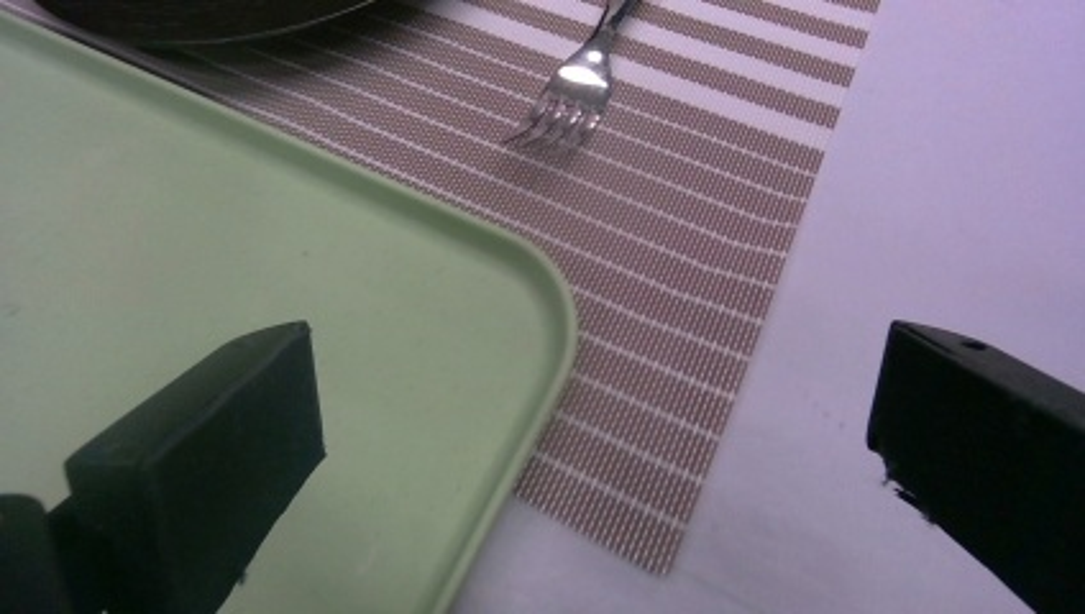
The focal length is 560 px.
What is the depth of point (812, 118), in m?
0.20
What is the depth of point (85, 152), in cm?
19.8
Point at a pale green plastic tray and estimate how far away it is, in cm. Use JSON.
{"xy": [257, 295], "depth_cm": 17.3}
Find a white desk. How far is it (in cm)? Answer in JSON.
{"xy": [945, 165], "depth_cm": 19.1}
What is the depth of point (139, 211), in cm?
18.7
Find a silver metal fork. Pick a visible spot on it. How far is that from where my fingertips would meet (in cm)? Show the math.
Where the fingertips would meet: at (585, 338), depth ≈ 11.2 cm
Silver metal fork: at (571, 98), depth ≈ 20.5 cm
Forward = object depth - fingertip depth = 20.5 - 11.2 = 9.3 cm
Right of the fingertips ≈ 0.2 cm
Down from the fingertips ≈ -8.3 cm
Straight-line distance = √(forward² + right² + down²) = √(9.3² + 0.2² + (-8.3)²) = 12.5 cm
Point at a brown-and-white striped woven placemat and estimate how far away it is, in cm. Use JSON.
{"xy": [692, 257], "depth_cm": 17.8}
